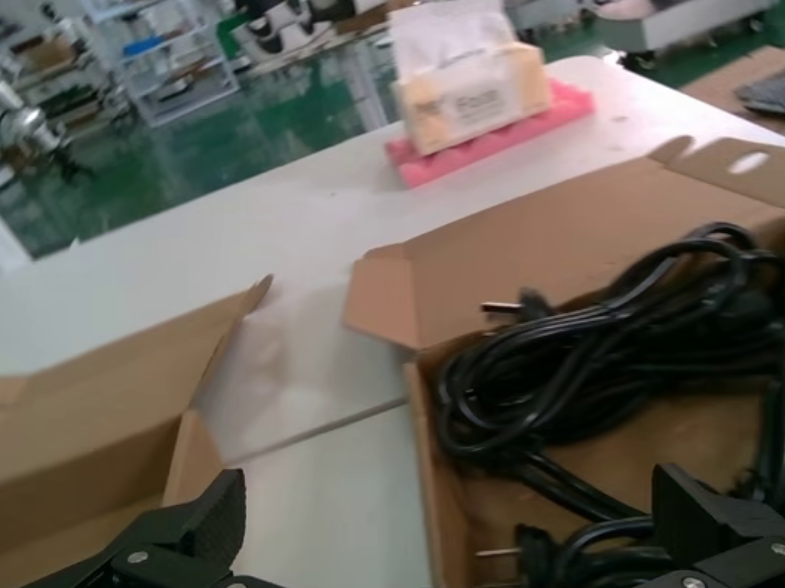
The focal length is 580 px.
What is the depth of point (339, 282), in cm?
54.6
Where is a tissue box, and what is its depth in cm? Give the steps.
Location: (487, 89)
Edges: (405, 121), (544, 68)
Span in pixels = sqrt((544 - 405)^2 + (121 - 68)^2) = 149 px
Real span: about 15.9 cm
Distance from the camera = focal length * real span / span in pixels = 580 * 15.9 / 149 = 61.9 cm
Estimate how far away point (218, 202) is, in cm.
88.8
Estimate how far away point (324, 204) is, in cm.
72.6
